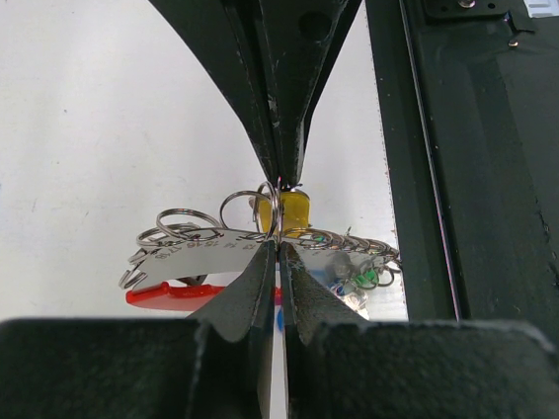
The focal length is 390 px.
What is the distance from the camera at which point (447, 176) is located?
0.915 feet

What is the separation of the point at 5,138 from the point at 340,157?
0.27 metres

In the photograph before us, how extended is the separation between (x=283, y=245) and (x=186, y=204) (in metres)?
0.16

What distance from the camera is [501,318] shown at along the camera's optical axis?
24.1 centimetres

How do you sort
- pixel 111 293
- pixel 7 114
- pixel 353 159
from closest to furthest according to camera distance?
1. pixel 111 293
2. pixel 353 159
3. pixel 7 114

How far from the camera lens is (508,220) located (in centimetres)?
26.3

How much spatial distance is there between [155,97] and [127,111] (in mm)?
25

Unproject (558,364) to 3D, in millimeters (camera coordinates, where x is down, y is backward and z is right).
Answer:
(13, -32, 23)

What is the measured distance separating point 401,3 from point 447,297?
0.868ft

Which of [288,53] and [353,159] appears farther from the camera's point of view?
[353,159]

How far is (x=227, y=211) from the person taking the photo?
0.28 metres

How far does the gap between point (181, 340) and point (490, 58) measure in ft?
1.17

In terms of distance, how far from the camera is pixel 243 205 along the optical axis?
0.923ft

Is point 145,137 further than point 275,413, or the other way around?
point 145,137

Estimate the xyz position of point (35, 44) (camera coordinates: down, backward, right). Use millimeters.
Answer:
(-150, -349, -223)

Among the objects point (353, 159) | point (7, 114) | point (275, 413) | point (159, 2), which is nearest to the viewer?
point (159, 2)

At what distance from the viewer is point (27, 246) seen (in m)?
0.28

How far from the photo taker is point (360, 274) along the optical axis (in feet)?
0.76

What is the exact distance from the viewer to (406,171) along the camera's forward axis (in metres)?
0.29

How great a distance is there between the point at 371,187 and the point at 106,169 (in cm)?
20.2

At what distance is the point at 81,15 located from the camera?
360 millimetres

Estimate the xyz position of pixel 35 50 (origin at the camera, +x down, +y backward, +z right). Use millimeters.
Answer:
(-143, -347, -221)
